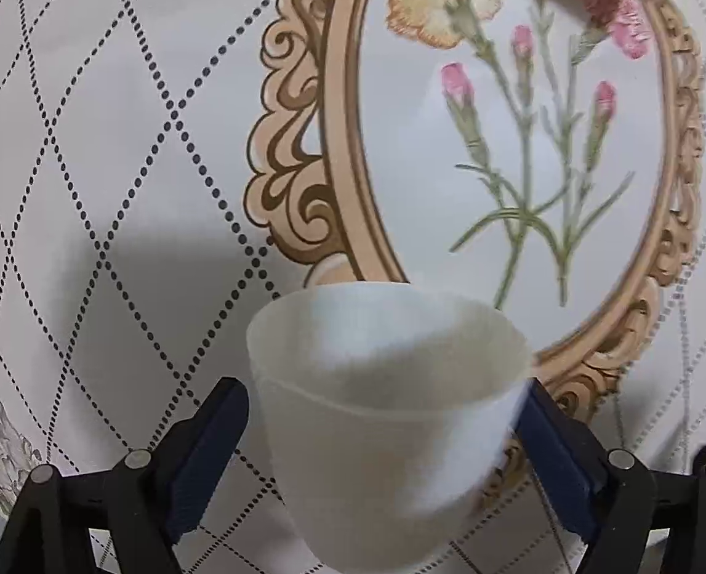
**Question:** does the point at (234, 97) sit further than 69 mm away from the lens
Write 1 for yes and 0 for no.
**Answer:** 1

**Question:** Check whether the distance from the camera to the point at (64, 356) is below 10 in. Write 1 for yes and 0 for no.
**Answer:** 1

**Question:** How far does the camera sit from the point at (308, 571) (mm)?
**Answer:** It's roughly 164 mm from the lens.

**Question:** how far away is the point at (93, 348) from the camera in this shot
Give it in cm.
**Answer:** Somewhere near 13.0 cm.

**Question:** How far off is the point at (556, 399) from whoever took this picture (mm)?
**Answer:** Around 138 mm.

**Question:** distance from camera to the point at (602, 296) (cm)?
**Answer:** About 12.7 cm from the camera.

